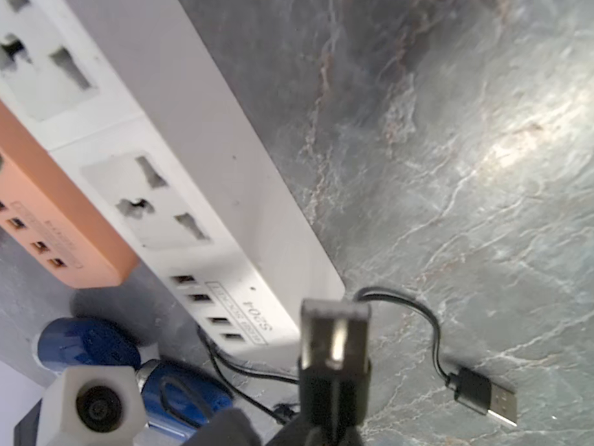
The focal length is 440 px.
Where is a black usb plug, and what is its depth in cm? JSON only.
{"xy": [479, 393], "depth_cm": 17.5}
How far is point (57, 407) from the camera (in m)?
0.159
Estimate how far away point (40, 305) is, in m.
0.339
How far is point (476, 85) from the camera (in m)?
0.106
